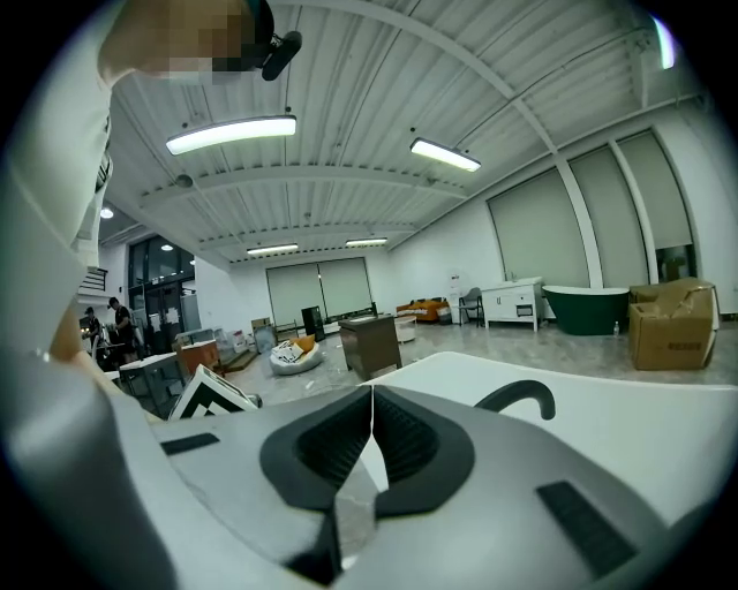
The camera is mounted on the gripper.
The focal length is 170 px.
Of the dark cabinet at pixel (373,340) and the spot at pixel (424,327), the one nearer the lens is the dark cabinet at pixel (373,340).
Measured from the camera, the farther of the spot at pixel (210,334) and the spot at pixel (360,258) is the spot at pixel (360,258).
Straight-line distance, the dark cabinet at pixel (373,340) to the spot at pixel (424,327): nine feet.
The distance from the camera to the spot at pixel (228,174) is five feet.
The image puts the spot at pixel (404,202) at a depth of twelve feet.
